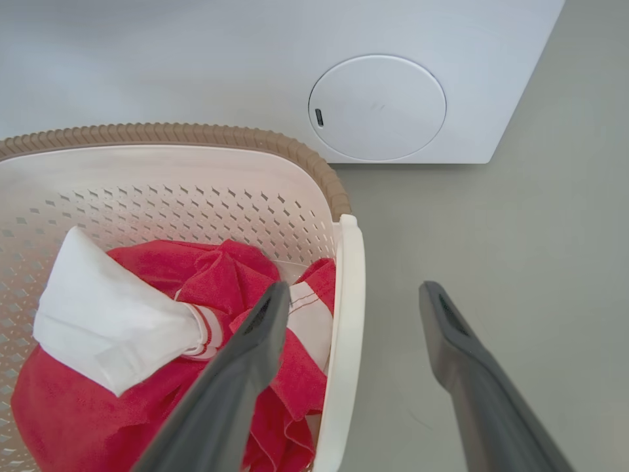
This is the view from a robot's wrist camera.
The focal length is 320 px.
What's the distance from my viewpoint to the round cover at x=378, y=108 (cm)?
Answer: roughly 21.7 centimeters
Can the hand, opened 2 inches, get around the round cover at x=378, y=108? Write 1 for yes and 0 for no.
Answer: 0
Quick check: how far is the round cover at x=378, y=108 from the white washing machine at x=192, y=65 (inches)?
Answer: roughly 4.7 inches
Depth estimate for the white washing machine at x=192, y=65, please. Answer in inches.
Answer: roughly 7.4 inches
